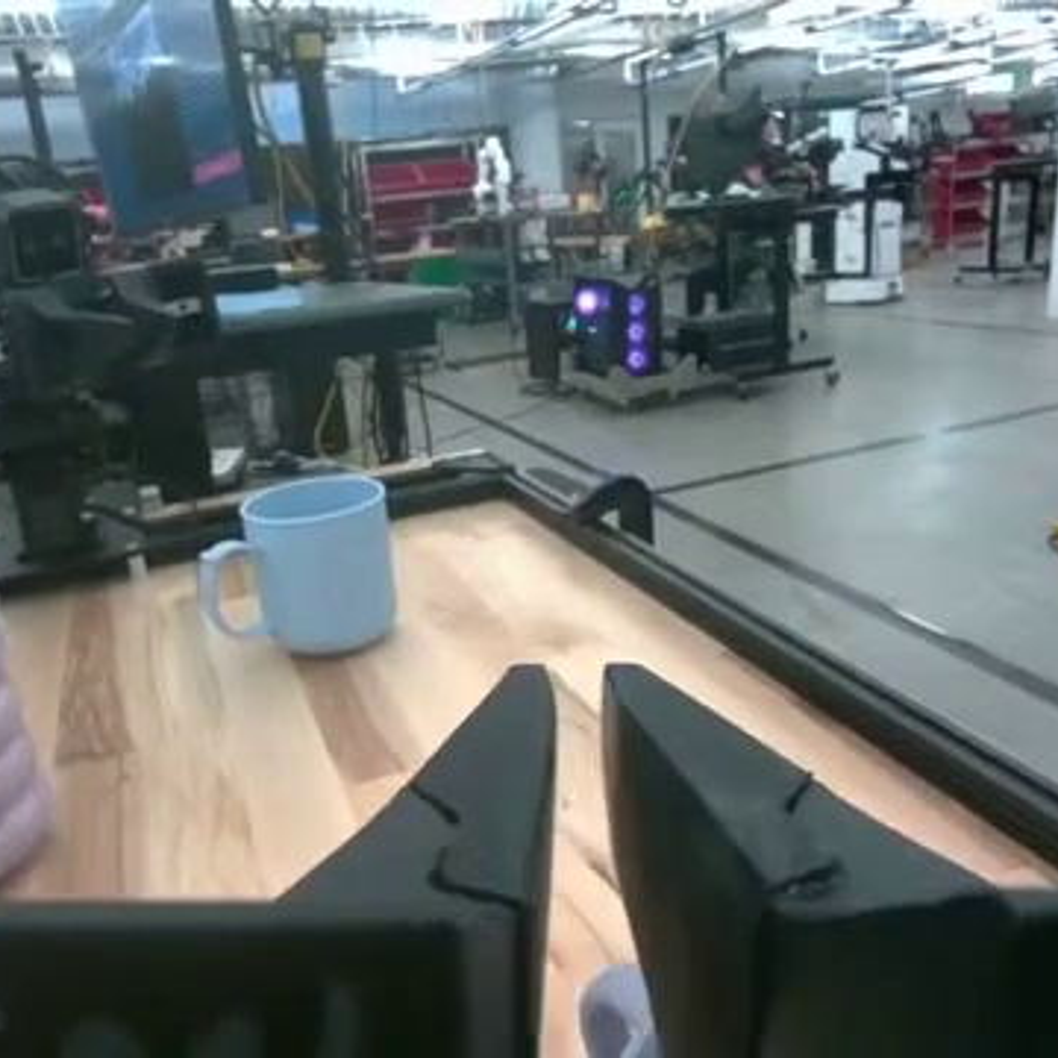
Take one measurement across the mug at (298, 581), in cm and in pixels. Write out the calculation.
Physical size ≈ 11.0 cm
Edge pixels: (298, 483), (298, 653)
Size in pixels = 653 - 483 = 170 px
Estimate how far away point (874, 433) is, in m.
4.375
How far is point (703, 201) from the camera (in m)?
4.996
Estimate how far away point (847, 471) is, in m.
3.875
